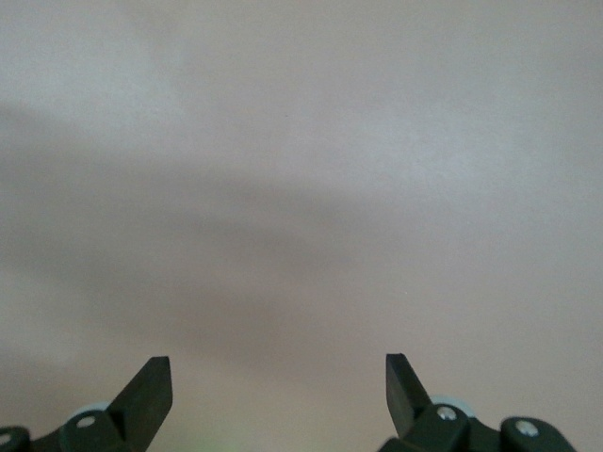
Point <497, 39> has a depth from the camera of 523 mm.
Measured from the camera, point <70, 22> is 636 mm away.
Point <575, 71> appears at a camera distance of 512 mm.
From where the picture was taken, point <122, 307> is about 708 mm away.
Seen from the camera, point <197, 427> lies at a depth of 722 mm.
